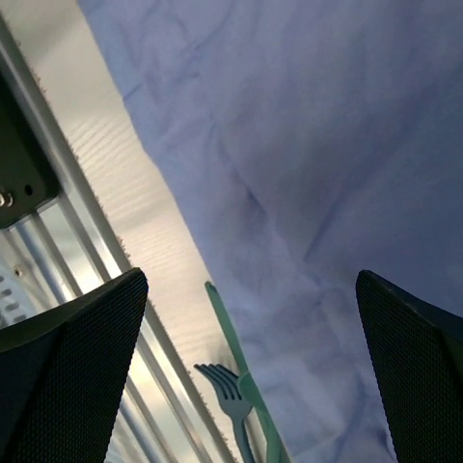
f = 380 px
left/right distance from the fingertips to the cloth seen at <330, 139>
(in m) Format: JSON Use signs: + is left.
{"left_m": -0.034}

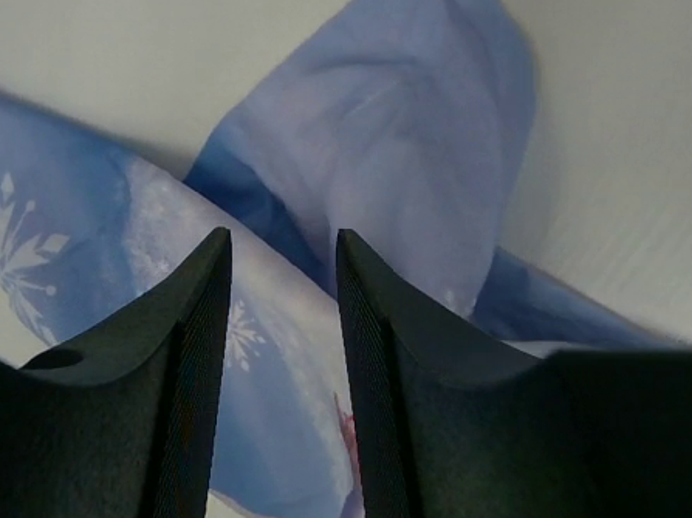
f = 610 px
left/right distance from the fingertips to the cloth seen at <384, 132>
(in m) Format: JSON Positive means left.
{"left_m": -0.041}

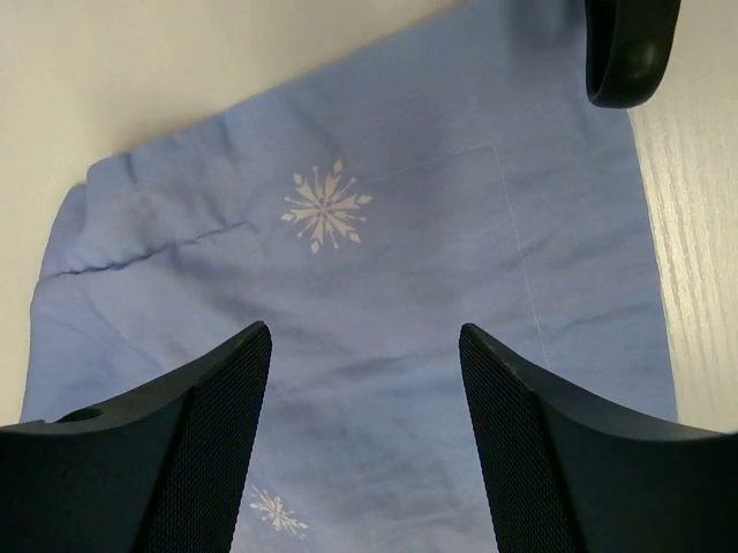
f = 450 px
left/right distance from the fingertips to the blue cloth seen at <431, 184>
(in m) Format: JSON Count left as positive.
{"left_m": -0.029}

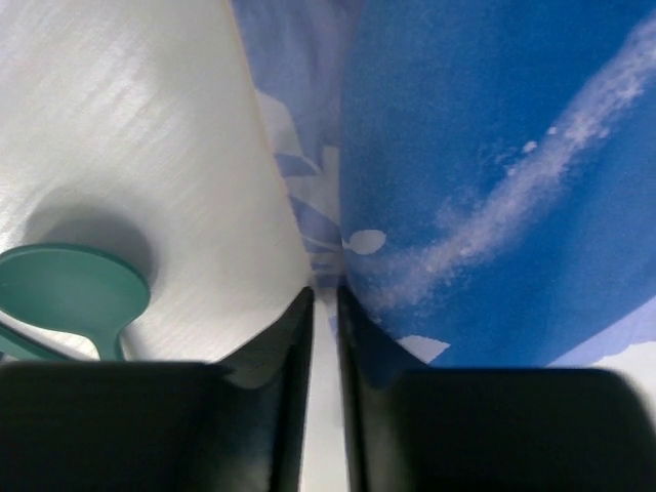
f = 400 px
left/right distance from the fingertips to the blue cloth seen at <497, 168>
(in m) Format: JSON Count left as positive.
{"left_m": -0.044}

